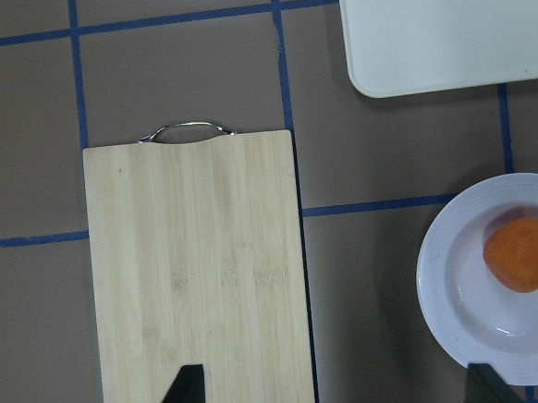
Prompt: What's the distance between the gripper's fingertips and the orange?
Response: 0.324 m.

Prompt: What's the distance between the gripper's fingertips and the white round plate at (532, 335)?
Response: 0.395 m.

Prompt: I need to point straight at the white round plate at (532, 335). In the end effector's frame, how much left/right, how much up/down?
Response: 0.240 m to the right, 0.101 m down.

